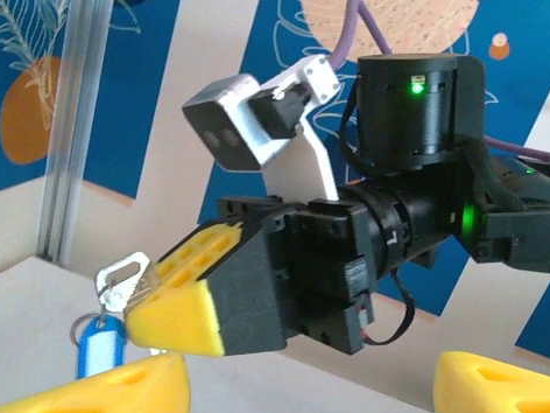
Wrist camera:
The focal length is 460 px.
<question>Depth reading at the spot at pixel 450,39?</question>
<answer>The depth is 598mm.</answer>
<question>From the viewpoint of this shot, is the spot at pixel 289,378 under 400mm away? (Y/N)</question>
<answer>N.</answer>
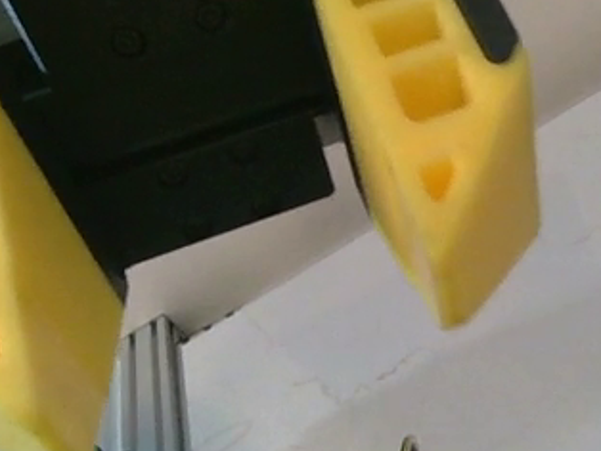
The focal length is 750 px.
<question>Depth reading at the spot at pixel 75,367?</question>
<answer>The depth is 115mm.</answer>
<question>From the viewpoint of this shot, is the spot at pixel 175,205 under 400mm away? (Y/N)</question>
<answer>Y.</answer>
